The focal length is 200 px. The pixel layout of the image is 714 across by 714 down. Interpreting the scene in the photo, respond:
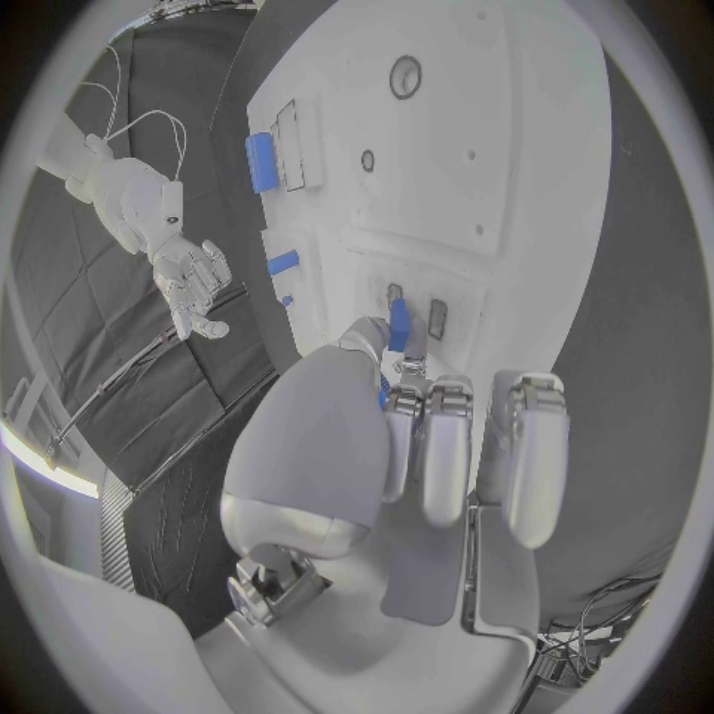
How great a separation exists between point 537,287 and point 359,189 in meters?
0.129

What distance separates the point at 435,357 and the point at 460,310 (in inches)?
1.52

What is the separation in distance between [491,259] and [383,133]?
0.092 meters

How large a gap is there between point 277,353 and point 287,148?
1.665 ft

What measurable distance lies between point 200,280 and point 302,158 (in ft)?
0.645

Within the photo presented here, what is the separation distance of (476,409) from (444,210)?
0.119 meters

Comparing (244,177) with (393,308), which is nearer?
(393,308)

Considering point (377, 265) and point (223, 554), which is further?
point (223, 554)

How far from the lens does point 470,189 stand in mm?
80

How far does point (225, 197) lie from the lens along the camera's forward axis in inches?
17.61

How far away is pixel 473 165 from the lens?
7.3 cm

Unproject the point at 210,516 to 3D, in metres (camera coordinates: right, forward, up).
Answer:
(-0.672, 0.652, -0.570)

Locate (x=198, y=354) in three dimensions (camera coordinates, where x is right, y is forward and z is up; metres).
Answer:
(-0.888, 0.904, 0.018)

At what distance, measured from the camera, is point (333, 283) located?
0.718 ft

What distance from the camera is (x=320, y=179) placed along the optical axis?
0.158 metres

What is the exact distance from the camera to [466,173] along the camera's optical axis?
0.077 metres

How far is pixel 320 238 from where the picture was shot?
20.2cm

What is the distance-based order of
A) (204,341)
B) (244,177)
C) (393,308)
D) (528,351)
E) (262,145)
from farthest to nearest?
(204,341)
(244,177)
(262,145)
(393,308)
(528,351)

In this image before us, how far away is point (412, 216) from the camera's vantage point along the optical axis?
0.365 ft

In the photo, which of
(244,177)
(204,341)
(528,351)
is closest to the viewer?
(528,351)

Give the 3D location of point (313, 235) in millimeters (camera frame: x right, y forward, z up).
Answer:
(-53, 207, 111)

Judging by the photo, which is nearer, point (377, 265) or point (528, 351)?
point (528, 351)

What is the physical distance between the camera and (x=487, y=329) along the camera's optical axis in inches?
4.44
